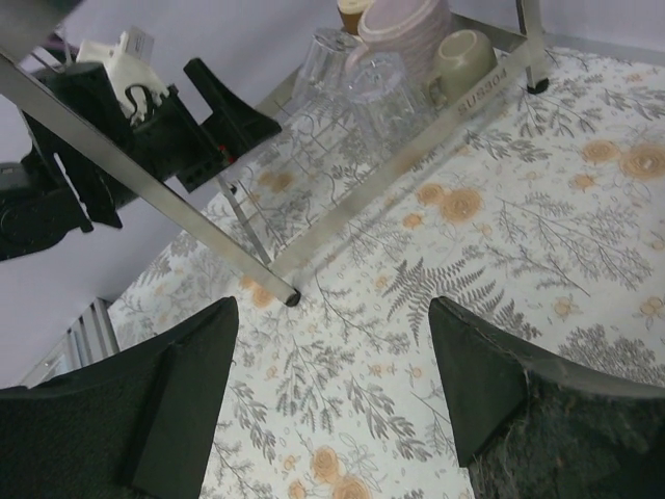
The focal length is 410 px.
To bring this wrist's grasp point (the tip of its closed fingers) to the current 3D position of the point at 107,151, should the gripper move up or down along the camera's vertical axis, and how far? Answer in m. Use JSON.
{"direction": "up", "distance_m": 0.095}

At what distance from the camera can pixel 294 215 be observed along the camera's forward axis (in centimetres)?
56.9

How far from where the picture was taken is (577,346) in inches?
13.02

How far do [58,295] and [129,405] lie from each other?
2.442 feet

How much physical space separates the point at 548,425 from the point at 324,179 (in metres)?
0.527

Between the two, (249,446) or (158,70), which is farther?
(158,70)

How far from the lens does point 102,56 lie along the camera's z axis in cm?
38.2

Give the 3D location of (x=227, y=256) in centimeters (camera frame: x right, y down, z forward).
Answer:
(-11.0, 0.2, 41.0)

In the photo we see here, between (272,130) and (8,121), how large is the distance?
14.25 inches

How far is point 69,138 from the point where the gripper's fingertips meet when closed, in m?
0.251

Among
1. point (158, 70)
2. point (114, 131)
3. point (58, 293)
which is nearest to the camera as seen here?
point (114, 131)

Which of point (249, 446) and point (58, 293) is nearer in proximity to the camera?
point (249, 446)

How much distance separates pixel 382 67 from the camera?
40.5cm

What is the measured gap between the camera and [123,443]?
6.9cm

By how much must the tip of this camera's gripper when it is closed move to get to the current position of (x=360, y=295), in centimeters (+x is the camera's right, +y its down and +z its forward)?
(2.7, 2.8, 30.6)

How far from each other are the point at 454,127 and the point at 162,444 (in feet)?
1.399

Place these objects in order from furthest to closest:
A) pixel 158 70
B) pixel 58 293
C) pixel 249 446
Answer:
pixel 58 293 → pixel 158 70 → pixel 249 446

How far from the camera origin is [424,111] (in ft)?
1.414

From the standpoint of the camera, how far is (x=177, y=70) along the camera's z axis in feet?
1.969

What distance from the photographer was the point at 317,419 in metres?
0.410

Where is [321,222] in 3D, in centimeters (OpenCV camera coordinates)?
(-1.5, -3.3, 43.3)

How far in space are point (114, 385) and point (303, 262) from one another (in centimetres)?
44.8

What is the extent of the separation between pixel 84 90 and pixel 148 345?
293 mm

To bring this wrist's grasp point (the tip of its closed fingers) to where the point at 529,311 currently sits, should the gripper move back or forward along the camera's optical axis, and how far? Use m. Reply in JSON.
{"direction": "forward", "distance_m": 0.212}

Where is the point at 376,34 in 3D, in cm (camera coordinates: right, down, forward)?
(4.4, -24.0, 44.2)

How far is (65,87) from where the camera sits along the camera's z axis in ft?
0.981
